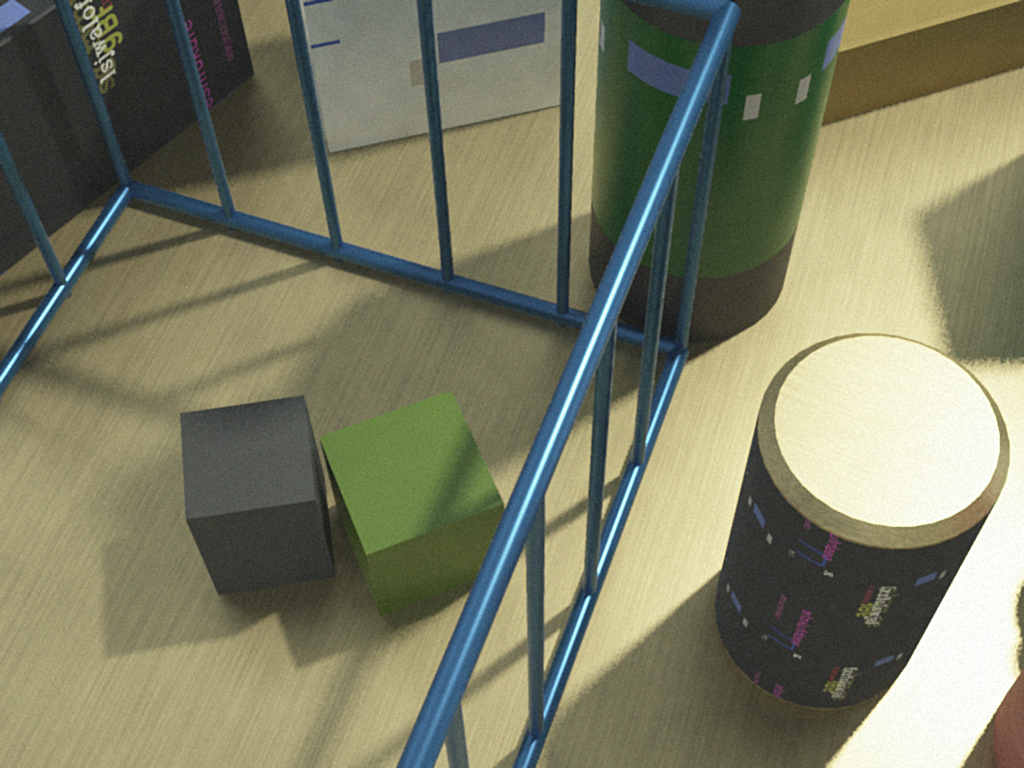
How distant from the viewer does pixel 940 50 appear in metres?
0.595

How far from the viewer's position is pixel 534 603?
0.376 meters

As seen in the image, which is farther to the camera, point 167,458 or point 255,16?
point 255,16

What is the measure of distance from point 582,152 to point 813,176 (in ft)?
0.306

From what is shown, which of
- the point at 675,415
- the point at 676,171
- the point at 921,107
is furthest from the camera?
the point at 921,107

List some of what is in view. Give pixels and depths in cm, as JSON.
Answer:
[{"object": "block", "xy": [256, 495], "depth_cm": 45.5}]

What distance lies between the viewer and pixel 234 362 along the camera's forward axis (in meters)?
0.548

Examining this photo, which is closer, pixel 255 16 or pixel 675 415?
pixel 675 415

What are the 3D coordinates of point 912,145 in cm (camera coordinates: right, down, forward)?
(16.3, -9.7, 60.0)

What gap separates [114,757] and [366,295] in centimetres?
19.3

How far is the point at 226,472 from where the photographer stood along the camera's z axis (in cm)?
45.9

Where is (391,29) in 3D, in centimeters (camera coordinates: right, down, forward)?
(-4.5, -13.3, 55.6)

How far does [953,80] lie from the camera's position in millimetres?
615

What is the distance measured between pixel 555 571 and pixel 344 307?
0.136m

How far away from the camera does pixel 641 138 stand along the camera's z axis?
0.469m

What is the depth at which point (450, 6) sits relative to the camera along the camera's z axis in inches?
21.82

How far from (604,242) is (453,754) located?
249 millimetres

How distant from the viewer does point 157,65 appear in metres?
0.576
